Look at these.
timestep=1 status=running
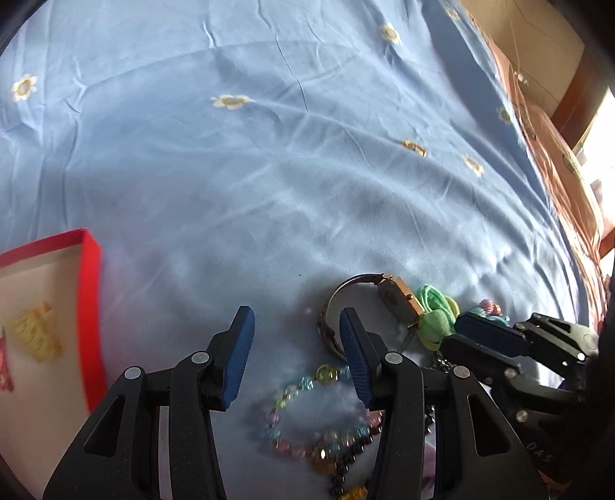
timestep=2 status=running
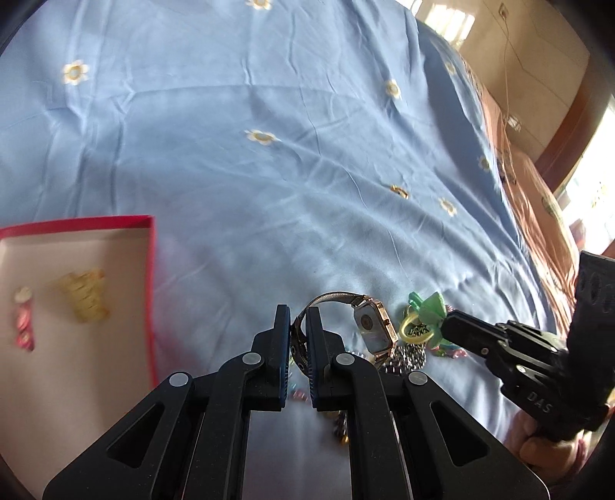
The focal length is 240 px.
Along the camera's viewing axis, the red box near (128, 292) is 14.8 cm out.
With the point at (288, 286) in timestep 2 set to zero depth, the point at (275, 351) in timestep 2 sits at -11.2 cm.
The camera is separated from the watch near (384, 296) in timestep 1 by 14.3 cm.
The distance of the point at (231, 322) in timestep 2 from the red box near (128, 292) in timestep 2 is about 8.6 cm.
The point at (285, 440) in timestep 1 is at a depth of 9.8 cm.
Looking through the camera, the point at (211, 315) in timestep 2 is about 16.6 cm away.
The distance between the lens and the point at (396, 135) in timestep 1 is 24.0 cm.
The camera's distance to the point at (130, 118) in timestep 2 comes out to 23.6 cm.
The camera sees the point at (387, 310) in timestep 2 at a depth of 20.9 cm.
